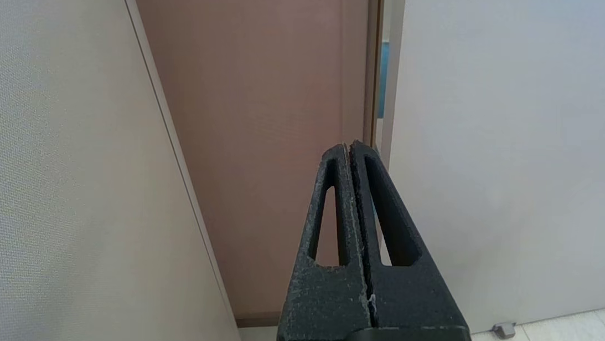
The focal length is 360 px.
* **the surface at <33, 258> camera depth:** 22.1 cm
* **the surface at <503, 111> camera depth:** 46.7 cm
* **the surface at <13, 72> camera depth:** 21.5 cm
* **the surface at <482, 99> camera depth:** 45.2 cm
